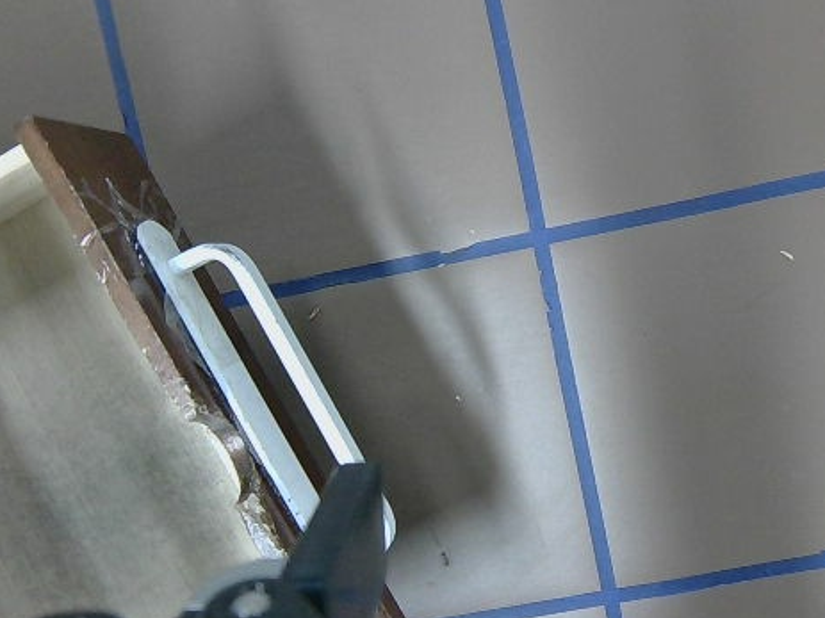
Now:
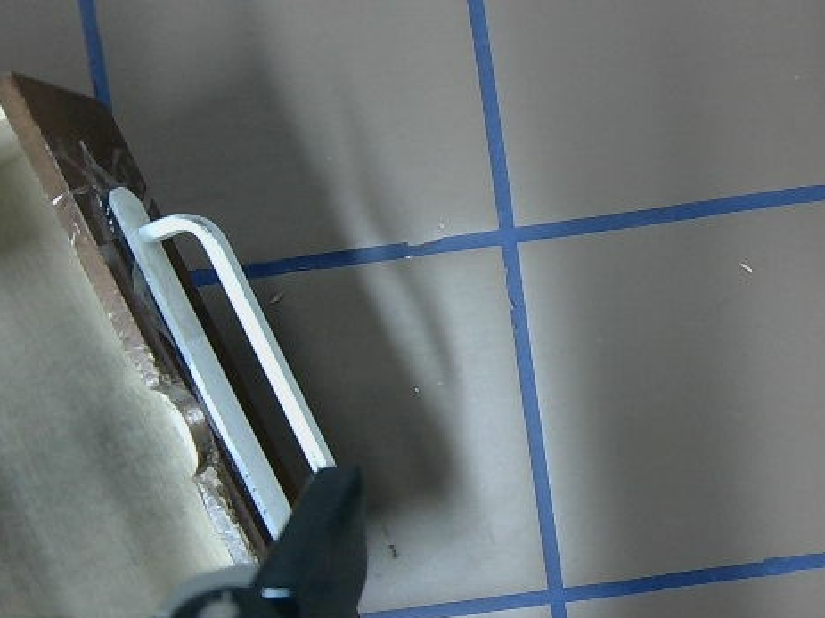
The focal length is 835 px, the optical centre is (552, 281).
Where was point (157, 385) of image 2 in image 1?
[195, 416]
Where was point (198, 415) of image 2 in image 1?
[238, 443]
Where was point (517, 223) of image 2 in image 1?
[548, 224]
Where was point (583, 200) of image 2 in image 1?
[614, 196]
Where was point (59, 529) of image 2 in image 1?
[117, 556]
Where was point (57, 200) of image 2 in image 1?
[85, 240]
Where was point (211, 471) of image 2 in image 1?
[253, 498]
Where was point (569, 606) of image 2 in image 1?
[624, 606]
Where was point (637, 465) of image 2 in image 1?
[685, 462]
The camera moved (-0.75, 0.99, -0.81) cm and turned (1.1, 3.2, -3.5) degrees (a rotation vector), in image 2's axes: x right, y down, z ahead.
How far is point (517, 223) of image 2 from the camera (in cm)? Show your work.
In image 1: (548, 224)
Lens distortion: small
Corrected for the turn = (548, 224) rotated by (-1.1, -3.2, 3.5) degrees = (504, 238)
Shift in y = 238 - 223 = 15 px
Pixels from centre = 238 - 281 = -43 px
Depth = (focal length × move down - pixels from centre × move ahead) / shift = (835 × 0.99 - (-43) × (-0.81)) / 15 = (826.65 - 34.83) / 15 = 791.82 / 15 = 52.8 cm
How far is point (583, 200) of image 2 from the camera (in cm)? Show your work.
In image 1: (614, 196)
Lens distortion: small
Corrected for the turn = (614, 196) rotated by (-1.1, -3.2, 3.5) degrees = (572, 215)
Shift in y = 215 - 200 = 15 px
Pixels from centre = 215 - 281 = -66 px
Depth = (focal length × move down - pixels from centre × move ahead) / shift = (835 × 0.99 - (-66) × (-0.81)) / 15 = (826.65 - 53.46) / 15 = 773.19 / 15 = 51.5 cm
